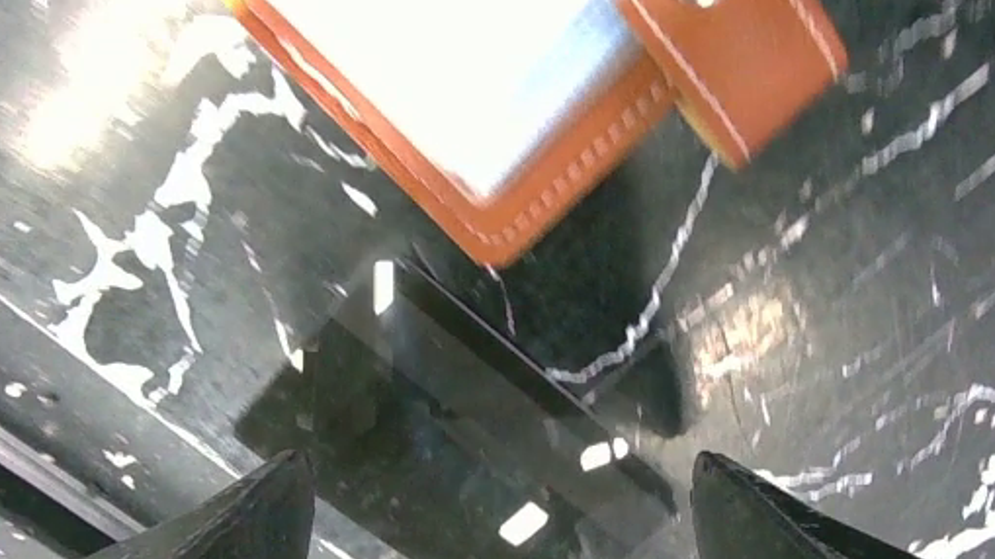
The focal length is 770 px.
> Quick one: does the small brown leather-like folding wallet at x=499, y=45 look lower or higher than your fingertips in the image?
In the image, the small brown leather-like folding wallet at x=499, y=45 appears higher than the fingertips.
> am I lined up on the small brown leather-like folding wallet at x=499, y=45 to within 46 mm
No
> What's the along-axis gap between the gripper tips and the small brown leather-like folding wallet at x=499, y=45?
Around 2.7 cm to go.
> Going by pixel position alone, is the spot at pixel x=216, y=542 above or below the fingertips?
In the picture, the spot at pixel x=216, y=542 is below the fingertips.
